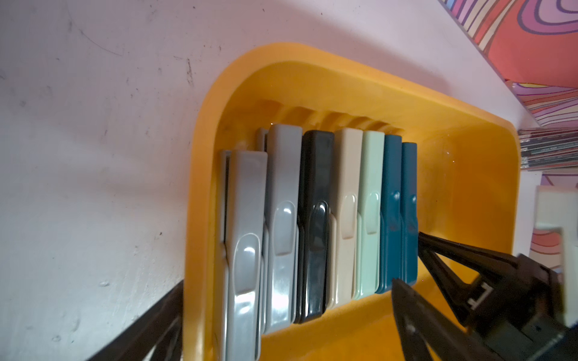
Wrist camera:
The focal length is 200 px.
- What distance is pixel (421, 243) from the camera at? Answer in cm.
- 23.6 cm
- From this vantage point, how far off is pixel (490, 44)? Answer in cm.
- 34.1 cm
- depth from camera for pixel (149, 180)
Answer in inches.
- 5.1 in
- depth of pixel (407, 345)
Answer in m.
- 0.082 m
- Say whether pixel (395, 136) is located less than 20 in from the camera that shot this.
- yes
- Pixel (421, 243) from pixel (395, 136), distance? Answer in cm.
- 13.3 cm
